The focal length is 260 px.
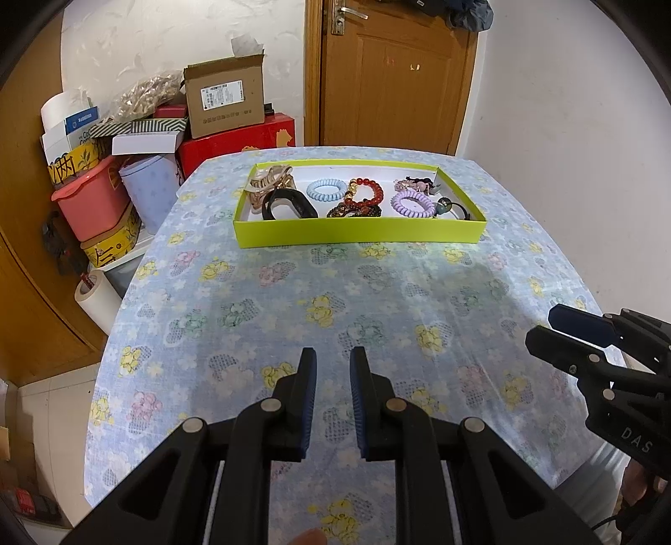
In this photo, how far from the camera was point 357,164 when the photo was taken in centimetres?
34.0

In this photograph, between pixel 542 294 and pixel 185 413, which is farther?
pixel 542 294

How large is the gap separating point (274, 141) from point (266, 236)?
68.5 centimetres

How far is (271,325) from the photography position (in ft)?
0.636

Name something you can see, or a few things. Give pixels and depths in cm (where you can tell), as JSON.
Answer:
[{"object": "blue coil tie", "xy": [325, 191]}, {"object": "lime-green tray", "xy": [357, 236], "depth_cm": 25.3}, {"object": "table", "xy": [378, 294], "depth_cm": 21.7}, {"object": "purple coil tie", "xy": [413, 204]}, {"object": "paper roll", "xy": [94, 300]}, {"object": "black bangle", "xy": [289, 206]}]

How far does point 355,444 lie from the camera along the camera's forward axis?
0.454 ft

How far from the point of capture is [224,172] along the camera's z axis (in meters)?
0.380

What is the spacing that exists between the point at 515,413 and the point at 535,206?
1.299 meters

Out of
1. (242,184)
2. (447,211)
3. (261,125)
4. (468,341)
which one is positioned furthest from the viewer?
(261,125)

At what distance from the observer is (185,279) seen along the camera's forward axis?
220 millimetres

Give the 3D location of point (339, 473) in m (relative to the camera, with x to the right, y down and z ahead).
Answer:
(0.005, 0.111, 0.126)

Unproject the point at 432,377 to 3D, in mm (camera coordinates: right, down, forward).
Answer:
(72, 65, 168)

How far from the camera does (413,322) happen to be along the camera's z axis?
0.199 m

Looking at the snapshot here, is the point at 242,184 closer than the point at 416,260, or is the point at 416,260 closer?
the point at 416,260

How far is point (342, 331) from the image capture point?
0.632 ft

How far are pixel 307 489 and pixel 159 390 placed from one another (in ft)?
0.412

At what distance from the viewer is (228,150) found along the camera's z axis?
69.8 cm

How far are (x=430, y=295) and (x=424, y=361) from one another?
2.61 inches
